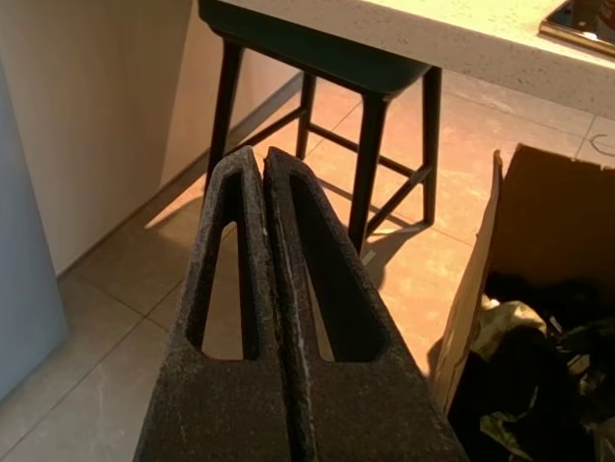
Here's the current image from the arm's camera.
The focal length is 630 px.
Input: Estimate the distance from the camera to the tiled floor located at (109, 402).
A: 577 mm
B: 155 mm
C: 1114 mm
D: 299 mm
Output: C
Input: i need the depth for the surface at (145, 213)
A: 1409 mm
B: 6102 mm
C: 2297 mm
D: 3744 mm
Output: A
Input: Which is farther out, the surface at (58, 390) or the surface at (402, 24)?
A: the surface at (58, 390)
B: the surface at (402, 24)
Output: A
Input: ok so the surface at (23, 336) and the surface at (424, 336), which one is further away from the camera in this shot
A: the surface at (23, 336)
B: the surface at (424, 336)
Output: B
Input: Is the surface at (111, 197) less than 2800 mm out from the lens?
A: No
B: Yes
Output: B
